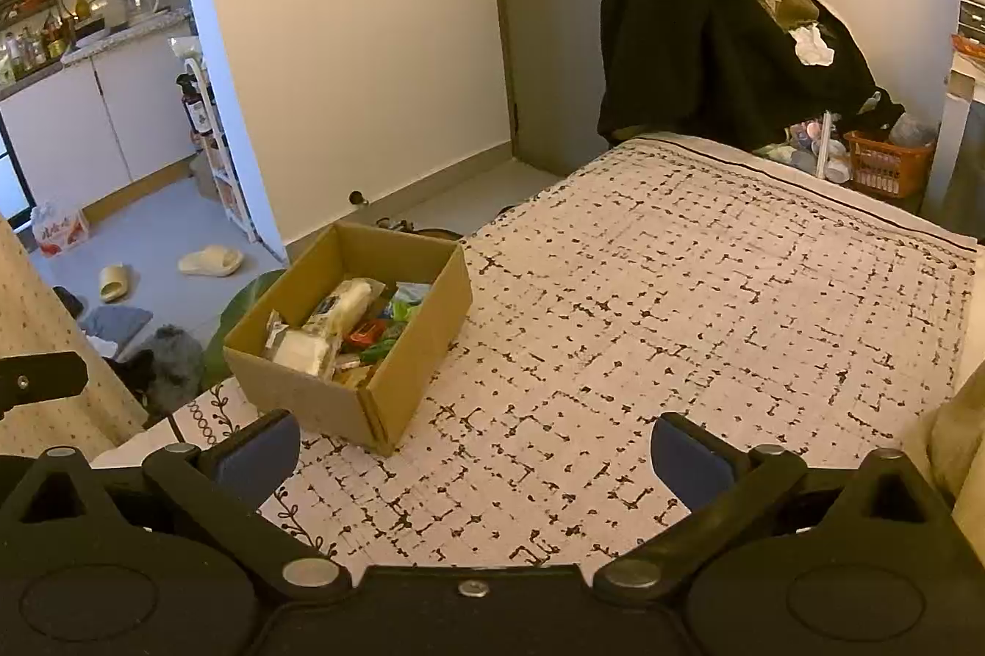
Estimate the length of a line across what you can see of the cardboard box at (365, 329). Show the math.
Actual size ≈ 17.4 cm
Opposite edges: (275, 281), (437, 367)
Apparent size = √((437 − 275)² + (367 − 281)²) = 183 px
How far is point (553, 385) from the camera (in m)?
0.479
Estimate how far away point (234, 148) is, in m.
1.432
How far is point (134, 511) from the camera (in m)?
0.070
